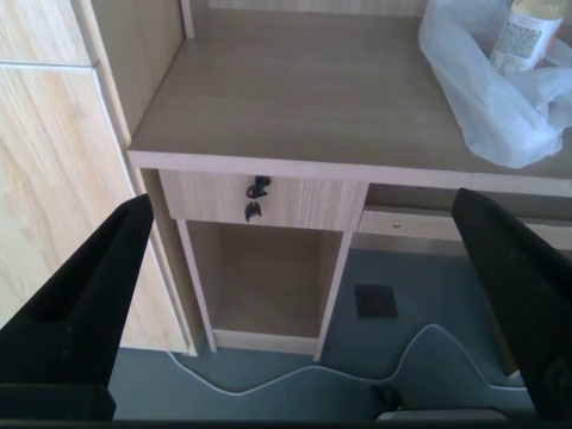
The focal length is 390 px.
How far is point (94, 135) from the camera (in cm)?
48.7
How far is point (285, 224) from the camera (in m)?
0.61
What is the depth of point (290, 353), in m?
1.05
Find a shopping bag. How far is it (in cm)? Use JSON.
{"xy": [491, 110], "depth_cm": 47.7}
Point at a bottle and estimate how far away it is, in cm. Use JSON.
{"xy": [523, 29], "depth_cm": 51.2}
